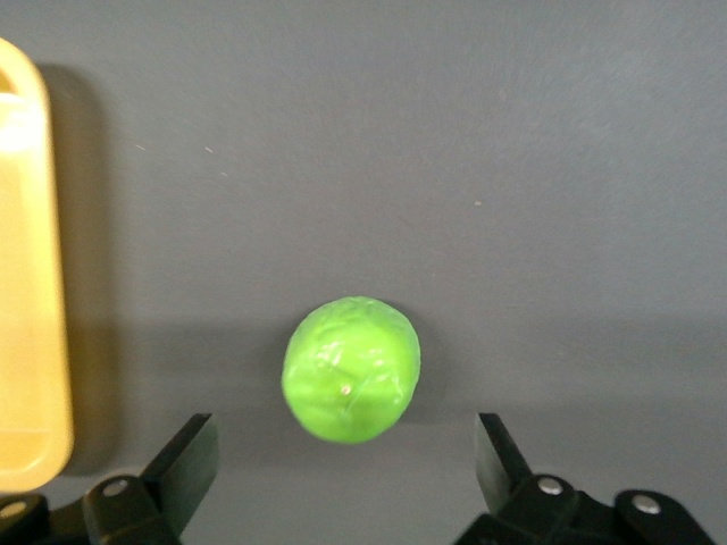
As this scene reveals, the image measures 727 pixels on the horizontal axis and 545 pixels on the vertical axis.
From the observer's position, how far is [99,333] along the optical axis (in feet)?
0.897

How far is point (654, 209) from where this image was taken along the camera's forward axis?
25.4cm

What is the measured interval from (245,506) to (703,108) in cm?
36.6

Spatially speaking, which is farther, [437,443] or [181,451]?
[437,443]

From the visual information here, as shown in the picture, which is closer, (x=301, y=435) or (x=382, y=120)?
(x=382, y=120)

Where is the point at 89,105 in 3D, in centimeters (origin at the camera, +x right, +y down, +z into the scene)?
(-16.5, -10.1, 25.9)

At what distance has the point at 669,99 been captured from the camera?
0.813 ft

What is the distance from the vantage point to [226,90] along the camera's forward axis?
10.08 inches

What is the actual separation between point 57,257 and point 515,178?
0.870 feet

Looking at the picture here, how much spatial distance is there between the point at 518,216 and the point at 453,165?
4.8cm

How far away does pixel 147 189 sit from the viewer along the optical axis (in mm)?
263

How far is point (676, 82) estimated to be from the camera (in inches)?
9.72

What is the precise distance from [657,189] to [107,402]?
1.181 ft

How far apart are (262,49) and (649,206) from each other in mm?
242

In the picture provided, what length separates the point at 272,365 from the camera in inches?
10.70

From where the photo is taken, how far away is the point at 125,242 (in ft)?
0.876

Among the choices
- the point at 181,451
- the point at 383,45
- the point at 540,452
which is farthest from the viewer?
the point at 540,452

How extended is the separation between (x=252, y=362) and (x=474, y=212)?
0.533 ft

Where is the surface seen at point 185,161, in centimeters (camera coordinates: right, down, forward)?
(-10.8, -6.7, 26.1)

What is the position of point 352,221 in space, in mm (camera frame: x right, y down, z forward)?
(-8, -31, 261)

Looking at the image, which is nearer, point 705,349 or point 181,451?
point 181,451

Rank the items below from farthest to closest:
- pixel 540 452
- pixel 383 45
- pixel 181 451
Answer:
pixel 540 452 → pixel 383 45 → pixel 181 451

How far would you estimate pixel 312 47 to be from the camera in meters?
0.252
